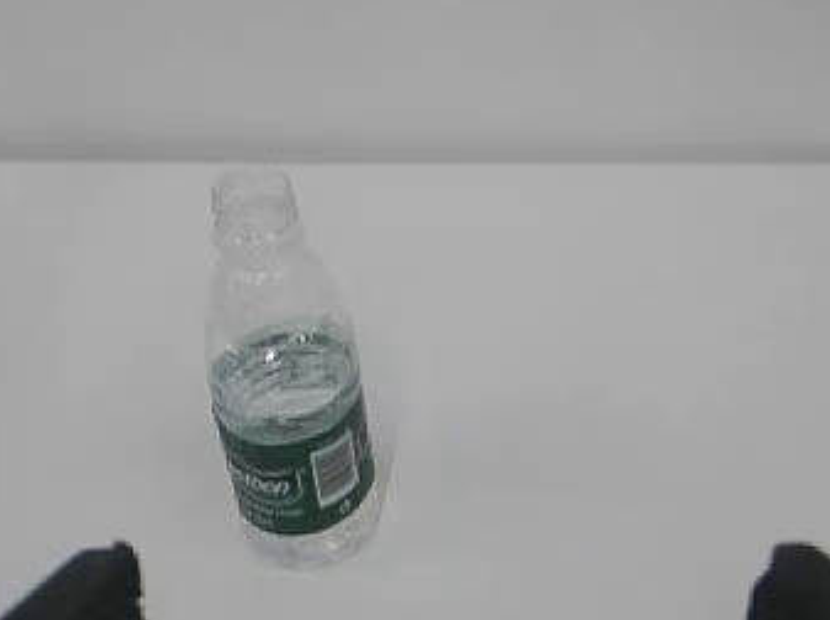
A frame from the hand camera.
Question: narrower than 1in, the bottle @ [279, 328]? (yes/no)
Answer: No.

Question: What's the real length of the bottle @ [279, 328], longest dimension?
Answer: 6.7in.

Question: How far does the bottle @ [279, 328] lie from the point of view of this shot?
Answer: 18.3in.

